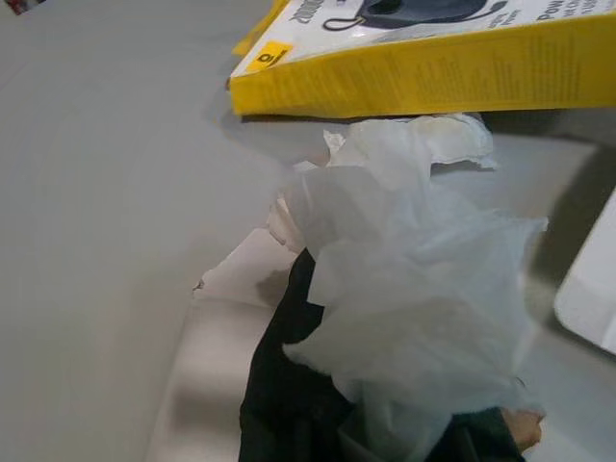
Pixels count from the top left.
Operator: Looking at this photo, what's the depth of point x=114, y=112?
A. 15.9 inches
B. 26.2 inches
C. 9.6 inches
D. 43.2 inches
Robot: C
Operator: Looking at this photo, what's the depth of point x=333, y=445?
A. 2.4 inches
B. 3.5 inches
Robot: A
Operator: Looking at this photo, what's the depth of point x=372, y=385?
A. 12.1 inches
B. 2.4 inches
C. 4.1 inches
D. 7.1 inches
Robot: B
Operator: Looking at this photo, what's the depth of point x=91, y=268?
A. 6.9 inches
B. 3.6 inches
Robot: A
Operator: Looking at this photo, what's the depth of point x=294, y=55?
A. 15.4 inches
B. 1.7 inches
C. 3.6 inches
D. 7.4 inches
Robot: D
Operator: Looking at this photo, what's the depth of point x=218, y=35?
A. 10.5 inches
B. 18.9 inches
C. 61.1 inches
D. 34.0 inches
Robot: A
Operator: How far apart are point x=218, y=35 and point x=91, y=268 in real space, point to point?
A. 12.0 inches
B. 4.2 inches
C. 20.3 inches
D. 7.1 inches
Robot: D
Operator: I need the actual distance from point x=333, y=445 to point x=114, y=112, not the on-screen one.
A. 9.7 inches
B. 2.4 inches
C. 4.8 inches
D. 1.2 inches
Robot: A
